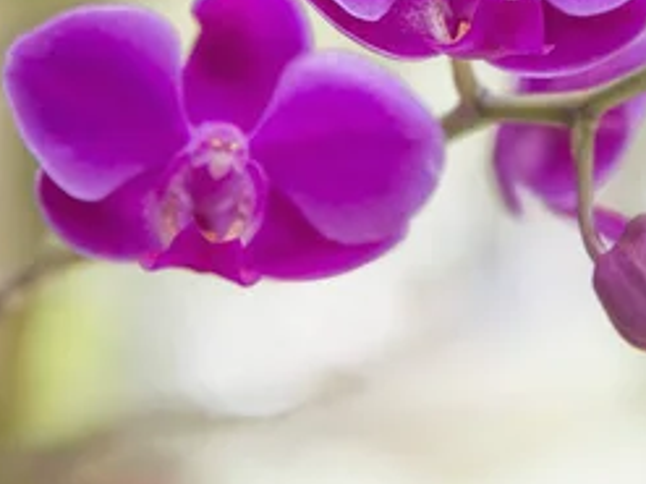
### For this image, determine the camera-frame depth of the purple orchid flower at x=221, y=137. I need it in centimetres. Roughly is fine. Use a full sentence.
The purple orchid flower at x=221, y=137 is at a depth of 33 cm.

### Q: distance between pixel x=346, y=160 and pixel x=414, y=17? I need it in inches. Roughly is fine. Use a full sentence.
Pixel x=414, y=17 lies at a distance from pixel x=346, y=160 of about 1 in.

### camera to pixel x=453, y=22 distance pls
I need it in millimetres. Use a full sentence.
Pixel x=453, y=22 is at a depth of 317 mm.

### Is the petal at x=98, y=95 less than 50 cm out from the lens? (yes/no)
Yes.

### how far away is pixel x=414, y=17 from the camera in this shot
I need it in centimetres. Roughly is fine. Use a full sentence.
Looking through the camera, pixel x=414, y=17 is about 32 cm away.

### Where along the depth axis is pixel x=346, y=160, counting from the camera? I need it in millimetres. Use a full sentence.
The distance between the lens and pixel x=346, y=160 is 318 mm.

